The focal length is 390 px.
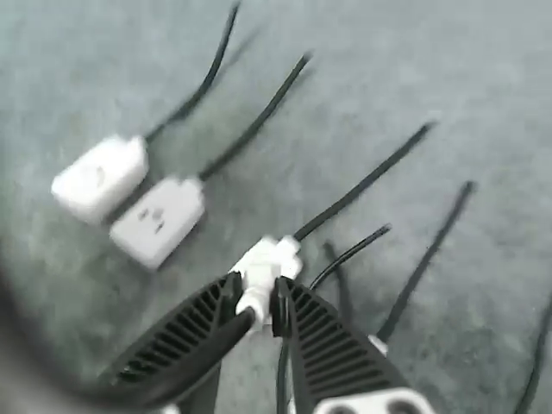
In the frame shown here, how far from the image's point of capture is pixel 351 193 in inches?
10.01

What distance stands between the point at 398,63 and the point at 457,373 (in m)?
0.224

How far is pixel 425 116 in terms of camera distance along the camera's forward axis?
0.937 ft

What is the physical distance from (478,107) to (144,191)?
247 mm

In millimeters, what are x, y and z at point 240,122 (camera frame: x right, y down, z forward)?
(-32, -60, 275)

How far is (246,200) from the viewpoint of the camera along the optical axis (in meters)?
0.251

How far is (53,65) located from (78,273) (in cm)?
16.2

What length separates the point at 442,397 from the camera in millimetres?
213

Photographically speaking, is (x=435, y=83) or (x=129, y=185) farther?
(x=435, y=83)

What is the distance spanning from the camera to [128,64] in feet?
0.952

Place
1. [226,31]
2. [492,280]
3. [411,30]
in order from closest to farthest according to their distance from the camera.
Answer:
[492,280]
[226,31]
[411,30]

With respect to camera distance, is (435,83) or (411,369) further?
(435,83)

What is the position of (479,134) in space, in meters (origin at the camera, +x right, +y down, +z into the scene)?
(0.140, -0.053, 0.282)

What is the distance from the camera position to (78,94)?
27.7cm

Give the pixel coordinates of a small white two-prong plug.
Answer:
(265, 259)

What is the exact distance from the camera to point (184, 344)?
0.091 m

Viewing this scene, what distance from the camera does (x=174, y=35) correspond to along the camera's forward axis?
0.304 meters

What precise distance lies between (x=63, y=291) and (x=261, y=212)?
12.3 cm

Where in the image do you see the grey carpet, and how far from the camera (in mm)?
(104, 52), 294 mm
